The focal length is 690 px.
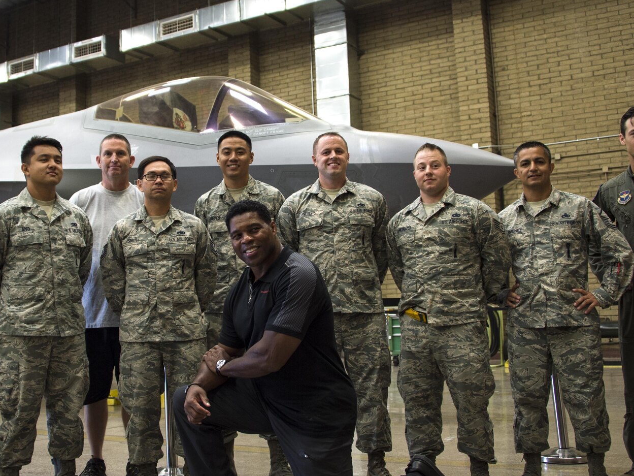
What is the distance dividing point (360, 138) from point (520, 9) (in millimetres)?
9006

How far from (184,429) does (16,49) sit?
18.6m

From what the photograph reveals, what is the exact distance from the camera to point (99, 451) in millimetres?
4036

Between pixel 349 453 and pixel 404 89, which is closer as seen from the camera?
pixel 349 453

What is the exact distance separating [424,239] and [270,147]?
2564mm

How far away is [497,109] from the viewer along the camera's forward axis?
1387 cm

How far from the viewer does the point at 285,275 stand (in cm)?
293

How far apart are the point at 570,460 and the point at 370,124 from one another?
1096cm

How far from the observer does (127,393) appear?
353 cm

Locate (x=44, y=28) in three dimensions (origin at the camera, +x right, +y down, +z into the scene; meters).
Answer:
(-7.46, -5.74, 18.39)

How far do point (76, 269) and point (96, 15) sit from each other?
1610 cm

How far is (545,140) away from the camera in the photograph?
44.3 ft

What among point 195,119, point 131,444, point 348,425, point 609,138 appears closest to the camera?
point 348,425

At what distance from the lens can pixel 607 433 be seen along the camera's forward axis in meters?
3.58

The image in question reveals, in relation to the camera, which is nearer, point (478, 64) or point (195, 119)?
point (195, 119)

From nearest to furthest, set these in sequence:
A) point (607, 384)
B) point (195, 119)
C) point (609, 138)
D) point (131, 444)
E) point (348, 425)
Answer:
point (348, 425) < point (131, 444) < point (195, 119) < point (607, 384) < point (609, 138)

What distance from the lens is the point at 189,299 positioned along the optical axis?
3.65 metres

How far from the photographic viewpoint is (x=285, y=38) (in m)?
15.4

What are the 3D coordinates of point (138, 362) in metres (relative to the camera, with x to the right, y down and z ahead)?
(-0.94, 0.65, 3.55)

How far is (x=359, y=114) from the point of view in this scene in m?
14.8

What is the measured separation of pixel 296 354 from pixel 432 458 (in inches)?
45.8

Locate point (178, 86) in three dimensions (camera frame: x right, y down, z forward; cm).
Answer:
(-132, -145, 650)

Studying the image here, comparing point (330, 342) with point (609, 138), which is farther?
point (609, 138)
